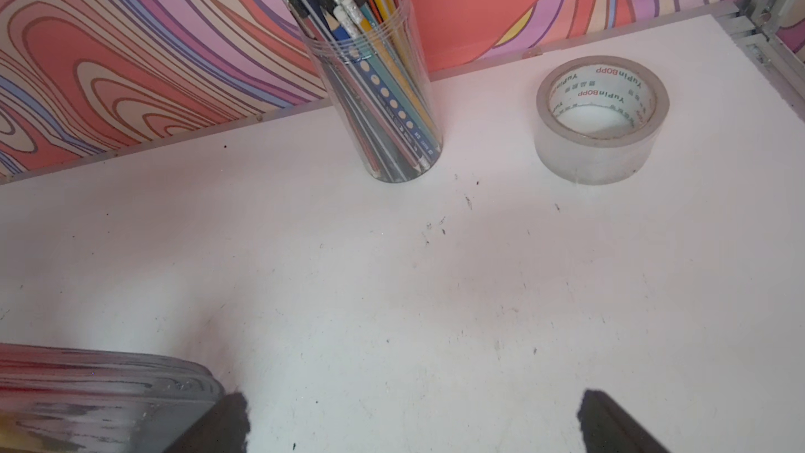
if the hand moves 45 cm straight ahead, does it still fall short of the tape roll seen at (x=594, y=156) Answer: no
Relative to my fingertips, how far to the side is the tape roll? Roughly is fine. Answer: right: 14 cm
